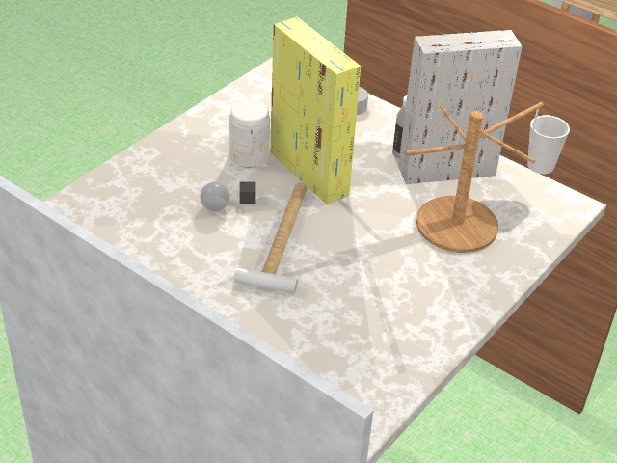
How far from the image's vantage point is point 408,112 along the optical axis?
6.809ft

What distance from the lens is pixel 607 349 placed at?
10.045ft

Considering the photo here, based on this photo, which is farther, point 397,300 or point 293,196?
point 293,196

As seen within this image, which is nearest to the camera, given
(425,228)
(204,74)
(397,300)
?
(397,300)

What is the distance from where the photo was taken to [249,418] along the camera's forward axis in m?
1.718

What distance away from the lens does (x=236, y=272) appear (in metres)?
1.898

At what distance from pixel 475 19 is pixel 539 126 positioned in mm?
505

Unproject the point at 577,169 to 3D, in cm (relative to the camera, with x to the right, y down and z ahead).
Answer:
(61.7, -14.2, 246.9)

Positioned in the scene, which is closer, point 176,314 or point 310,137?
point 176,314

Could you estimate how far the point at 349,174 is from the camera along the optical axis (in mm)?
2071

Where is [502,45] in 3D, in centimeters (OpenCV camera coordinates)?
(35.6, -34.0, 197.3)

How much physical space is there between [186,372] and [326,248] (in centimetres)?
37.8

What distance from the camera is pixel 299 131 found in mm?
2070

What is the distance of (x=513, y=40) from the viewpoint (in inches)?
78.25

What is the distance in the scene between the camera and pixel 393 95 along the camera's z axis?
2715 mm

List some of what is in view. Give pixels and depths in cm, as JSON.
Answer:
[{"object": "jar", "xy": [249, 133], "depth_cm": 209.9}, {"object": "cup", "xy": [547, 143], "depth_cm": 197.1}]

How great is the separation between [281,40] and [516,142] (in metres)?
0.778

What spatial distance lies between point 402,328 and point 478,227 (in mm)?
301
